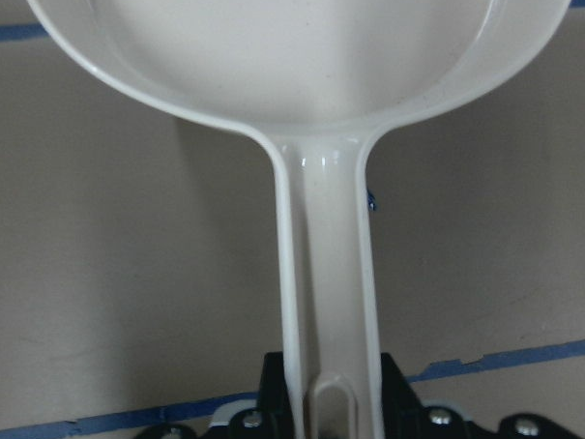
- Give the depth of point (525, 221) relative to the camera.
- Approximately 0.300 m.
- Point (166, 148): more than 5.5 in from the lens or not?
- Yes.
